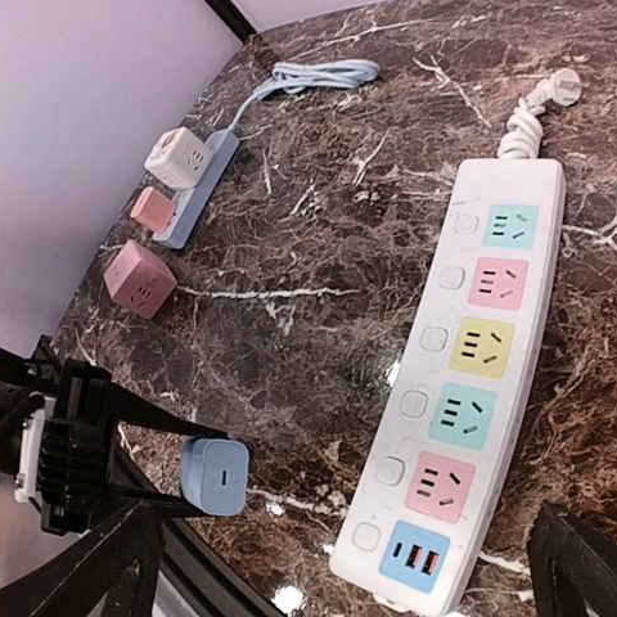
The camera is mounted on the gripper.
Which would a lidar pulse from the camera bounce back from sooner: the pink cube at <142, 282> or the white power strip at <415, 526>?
the white power strip

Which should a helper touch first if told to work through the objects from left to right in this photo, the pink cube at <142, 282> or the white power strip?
the pink cube

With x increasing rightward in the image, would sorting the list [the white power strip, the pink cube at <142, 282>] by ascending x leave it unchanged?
no

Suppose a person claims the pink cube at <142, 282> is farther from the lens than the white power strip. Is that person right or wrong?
right

